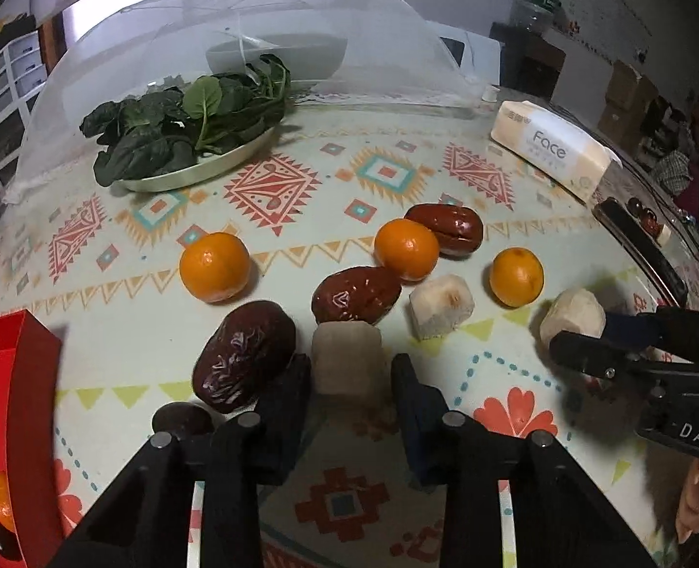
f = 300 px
dist pixel [209, 512] to pixel [405, 363] in m? about 0.086 m
Which is nearest the camera out of pixel [329, 270] and pixel [209, 512]? pixel [209, 512]
For my depth test, please say which of pixel [508, 325] and pixel [427, 175] is the farther object. pixel [427, 175]
What's the depth to pixel [113, 375] in m? about 0.114 m
Is it more than 0.05 m from the camera to pixel [234, 325]? Write 1 for yes and 0 for no. 1
Find the distance between pixel [405, 363] and the camera. Give it in m. about 0.110 m
